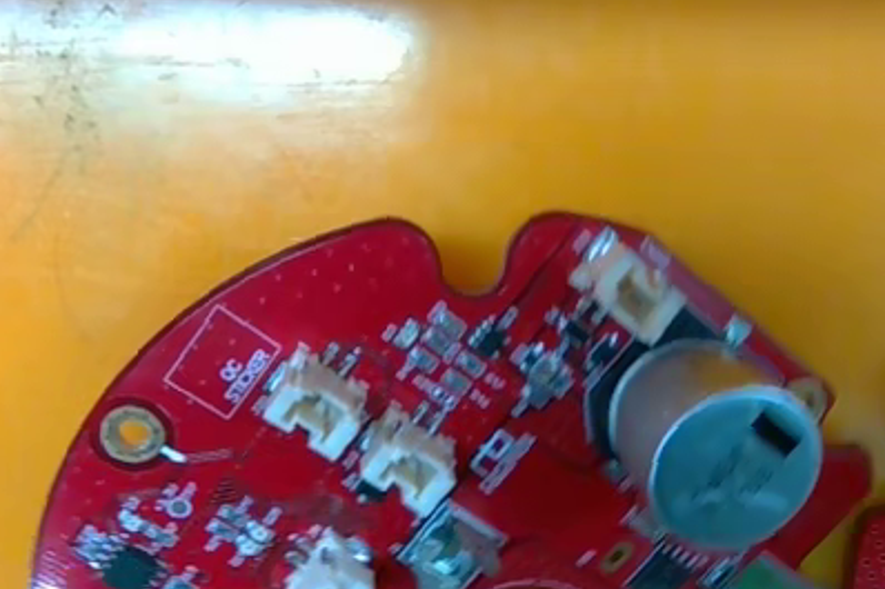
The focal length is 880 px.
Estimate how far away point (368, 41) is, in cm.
9.0
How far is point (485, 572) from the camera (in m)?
0.098
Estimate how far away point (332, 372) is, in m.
0.091
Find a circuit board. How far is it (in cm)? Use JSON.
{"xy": [205, 494], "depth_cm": 9.5}
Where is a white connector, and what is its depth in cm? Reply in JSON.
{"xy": [327, 410], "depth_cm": 9.1}
